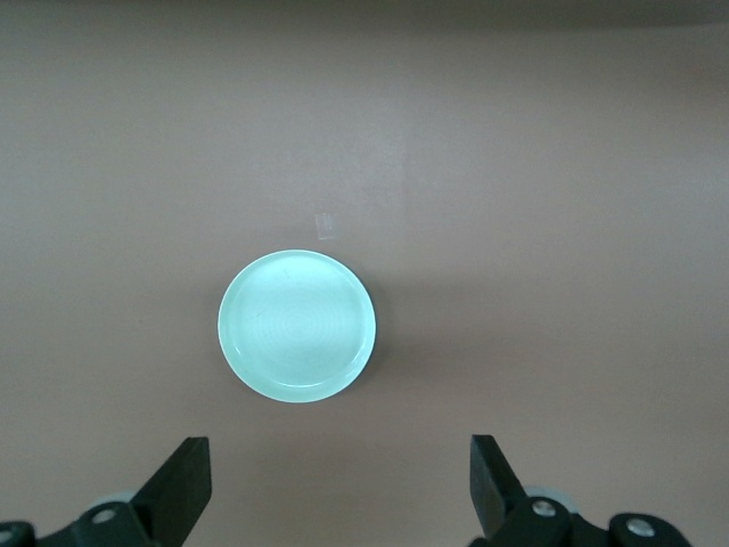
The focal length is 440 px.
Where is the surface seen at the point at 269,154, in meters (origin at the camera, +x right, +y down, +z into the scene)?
(-0.114, -0.143, 0.508)

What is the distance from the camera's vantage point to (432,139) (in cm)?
51.0

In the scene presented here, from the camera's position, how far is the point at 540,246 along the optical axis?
0.53 meters

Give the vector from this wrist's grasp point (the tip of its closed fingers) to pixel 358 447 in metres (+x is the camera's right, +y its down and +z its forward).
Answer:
(-0.002, 0.151, 0.391)

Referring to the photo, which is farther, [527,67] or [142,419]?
[142,419]

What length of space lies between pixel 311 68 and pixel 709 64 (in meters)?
0.46

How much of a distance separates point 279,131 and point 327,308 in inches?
8.37

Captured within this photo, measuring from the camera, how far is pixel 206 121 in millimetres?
501

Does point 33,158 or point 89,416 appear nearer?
point 33,158

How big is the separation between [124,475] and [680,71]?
0.83 meters

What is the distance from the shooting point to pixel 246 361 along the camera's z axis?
53.3 centimetres

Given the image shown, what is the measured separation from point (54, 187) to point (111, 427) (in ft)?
0.97

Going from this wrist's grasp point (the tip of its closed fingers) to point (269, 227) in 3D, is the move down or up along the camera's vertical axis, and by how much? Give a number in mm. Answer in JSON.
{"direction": "up", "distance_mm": 122}

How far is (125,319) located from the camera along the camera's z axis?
0.53 meters

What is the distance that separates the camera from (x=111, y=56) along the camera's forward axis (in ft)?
1.60

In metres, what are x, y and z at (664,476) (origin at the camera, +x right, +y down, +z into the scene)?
(0.387, 0.259, 0.571)

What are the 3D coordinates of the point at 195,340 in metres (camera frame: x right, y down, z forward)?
(-0.209, 0.075, 0.533)

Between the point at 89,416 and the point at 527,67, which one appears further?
the point at 89,416

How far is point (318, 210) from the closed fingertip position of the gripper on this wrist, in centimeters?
38.4

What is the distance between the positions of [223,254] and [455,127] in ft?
1.01

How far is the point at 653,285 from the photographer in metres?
0.54

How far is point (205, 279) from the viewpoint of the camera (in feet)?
1.72

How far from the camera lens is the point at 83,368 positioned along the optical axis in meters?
0.53

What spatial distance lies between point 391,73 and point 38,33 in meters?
0.39

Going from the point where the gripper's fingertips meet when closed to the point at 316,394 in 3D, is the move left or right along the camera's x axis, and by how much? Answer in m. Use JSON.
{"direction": "left", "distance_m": 0.052}
